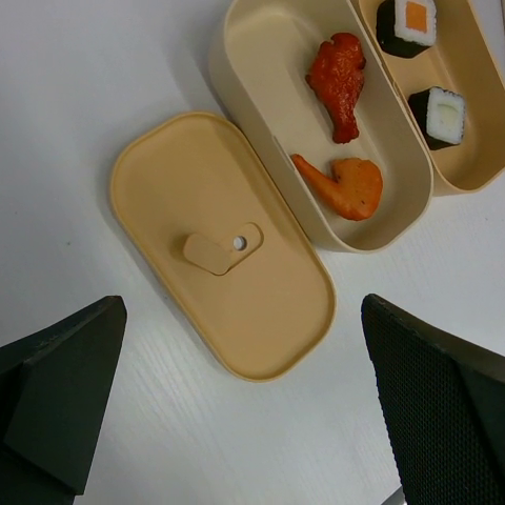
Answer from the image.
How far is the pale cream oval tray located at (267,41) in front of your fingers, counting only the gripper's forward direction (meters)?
0.222 m forward.
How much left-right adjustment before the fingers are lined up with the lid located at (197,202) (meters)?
Close to 0.028 m to the left.
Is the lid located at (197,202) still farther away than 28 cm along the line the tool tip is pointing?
No
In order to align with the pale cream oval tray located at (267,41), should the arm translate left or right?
I'd say right.
